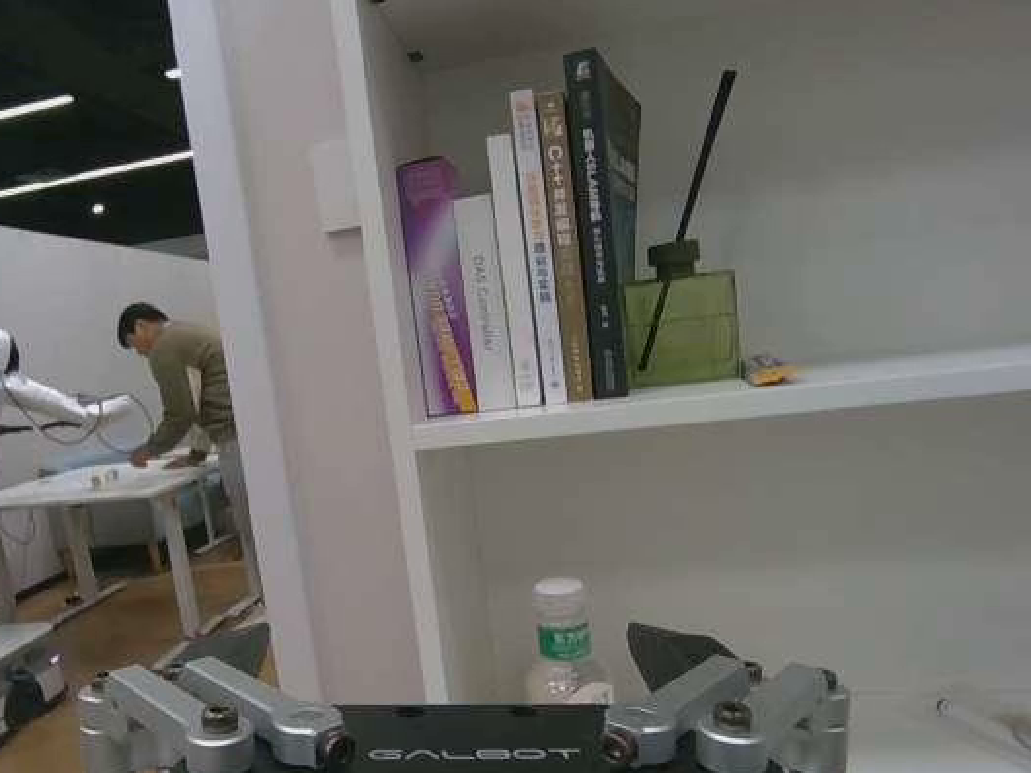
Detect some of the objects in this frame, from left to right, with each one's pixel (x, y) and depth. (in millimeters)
- purple book: [427, 187]; 607 mm
- white book: [482, 283]; 609 mm
- white book: [517, 294]; 601 mm
- white book: [523, 108]; 575 mm
- brown book: [554, 129]; 574 mm
- clear plastic bottle: [566, 670]; 608 mm
- black book: [605, 119]; 576 mm
- green glass diffuser bottle: [698, 339]; 636 mm
- small yellow object: [761, 370]; 579 mm

